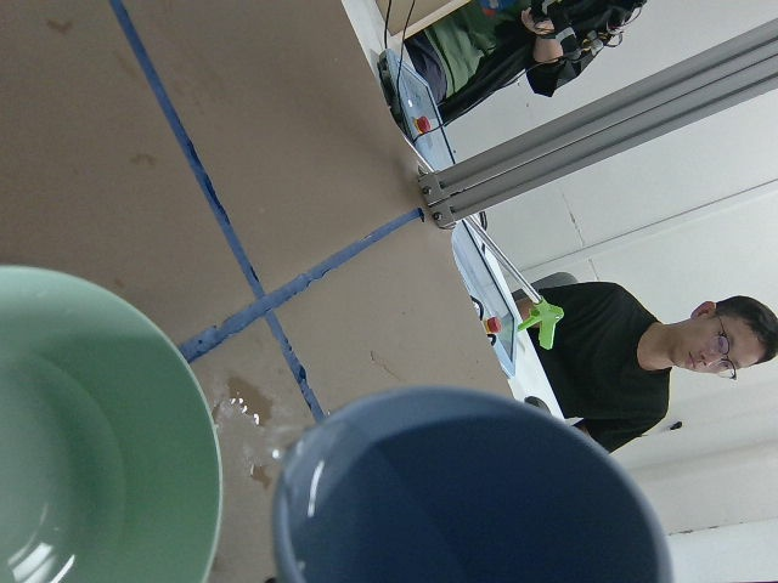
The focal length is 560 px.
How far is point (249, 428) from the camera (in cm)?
28.6
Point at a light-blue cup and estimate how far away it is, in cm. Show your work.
Location: (393, 519)
Opposite edges: (278, 485), (633, 485)
Size in the image = 633 − 278 = 355 px
Real size ≈ 10.2 cm
Depth = focal length × real size ÷ size in the image = 560 × 10.2 ÷ 355 = 16.1 cm
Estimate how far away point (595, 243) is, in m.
2.456
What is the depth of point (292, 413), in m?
0.319
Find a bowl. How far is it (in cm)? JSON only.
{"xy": [112, 470], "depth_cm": 20.0}
